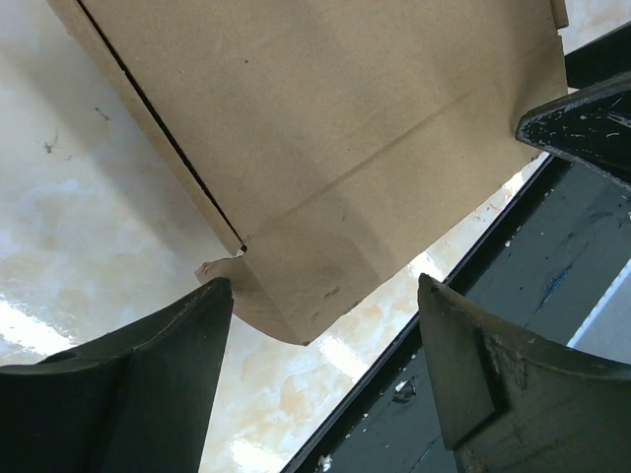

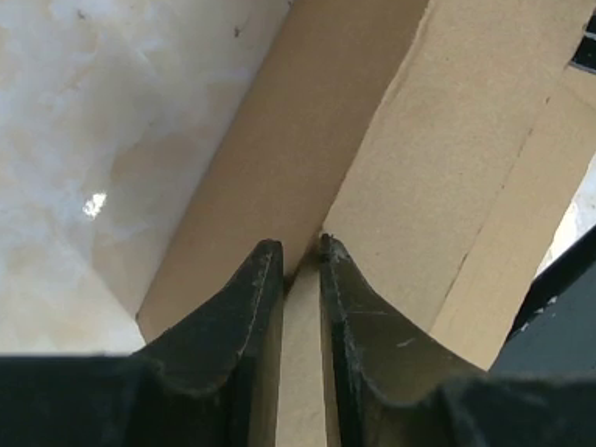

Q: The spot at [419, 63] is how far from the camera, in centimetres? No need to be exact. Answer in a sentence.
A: It's about 15 centimeters away.
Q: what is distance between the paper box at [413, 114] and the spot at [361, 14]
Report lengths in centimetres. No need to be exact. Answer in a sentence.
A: It's about 4 centimeters.
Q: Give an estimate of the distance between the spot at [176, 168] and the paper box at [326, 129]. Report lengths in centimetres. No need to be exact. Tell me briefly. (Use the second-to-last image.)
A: Around 5 centimeters.
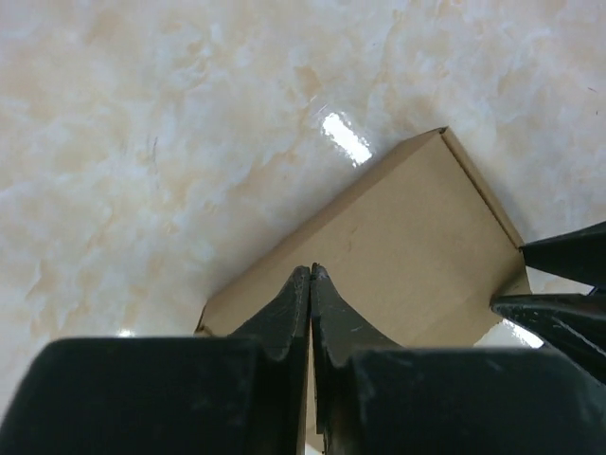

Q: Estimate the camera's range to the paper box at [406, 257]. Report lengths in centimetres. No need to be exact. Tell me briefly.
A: Approximately 22 centimeters.
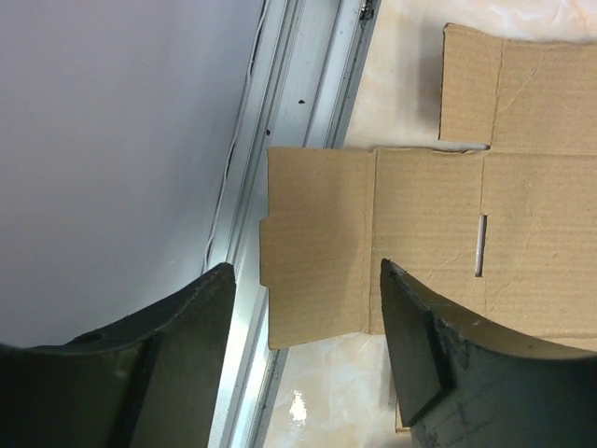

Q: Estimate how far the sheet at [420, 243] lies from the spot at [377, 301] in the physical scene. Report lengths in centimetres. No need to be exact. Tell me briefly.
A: ~3 centimeters
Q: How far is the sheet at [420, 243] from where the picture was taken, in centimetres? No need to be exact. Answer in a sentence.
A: The camera is 17 centimeters from the sheet at [420, 243].
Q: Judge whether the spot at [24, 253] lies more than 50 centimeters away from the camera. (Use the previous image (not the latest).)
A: No
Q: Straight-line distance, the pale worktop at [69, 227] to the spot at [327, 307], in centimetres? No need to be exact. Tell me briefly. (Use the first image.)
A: Roughly 11 centimeters in a straight line.
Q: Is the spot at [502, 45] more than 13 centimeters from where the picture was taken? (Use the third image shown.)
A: Yes
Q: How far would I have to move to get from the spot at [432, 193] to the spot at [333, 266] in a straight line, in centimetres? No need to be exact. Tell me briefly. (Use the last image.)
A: Straight line: 6 centimeters.
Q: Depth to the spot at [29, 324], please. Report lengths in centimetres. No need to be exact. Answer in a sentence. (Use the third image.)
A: It's 23 centimeters away.
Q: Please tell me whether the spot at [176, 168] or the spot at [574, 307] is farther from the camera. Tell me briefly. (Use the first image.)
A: Looks like the spot at [574, 307].
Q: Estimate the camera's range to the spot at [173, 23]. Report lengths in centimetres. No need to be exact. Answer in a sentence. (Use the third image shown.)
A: Its depth is about 23 centimeters.
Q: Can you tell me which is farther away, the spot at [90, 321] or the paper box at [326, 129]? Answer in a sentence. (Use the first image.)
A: The spot at [90, 321] lies farther out.
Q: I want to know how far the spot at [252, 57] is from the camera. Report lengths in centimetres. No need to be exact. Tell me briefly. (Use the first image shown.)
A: 12 centimeters.
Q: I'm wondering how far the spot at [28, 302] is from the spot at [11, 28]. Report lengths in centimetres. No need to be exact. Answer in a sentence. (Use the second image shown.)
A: They're about 9 centimeters apart.
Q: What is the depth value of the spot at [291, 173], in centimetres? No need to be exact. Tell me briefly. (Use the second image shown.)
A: Roughly 17 centimeters.
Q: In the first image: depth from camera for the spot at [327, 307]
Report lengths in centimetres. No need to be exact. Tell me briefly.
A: 15 centimeters or so.
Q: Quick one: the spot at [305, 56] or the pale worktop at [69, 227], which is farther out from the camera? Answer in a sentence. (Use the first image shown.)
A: I think the pale worktop at [69, 227].
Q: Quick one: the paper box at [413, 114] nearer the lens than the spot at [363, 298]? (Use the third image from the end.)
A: No
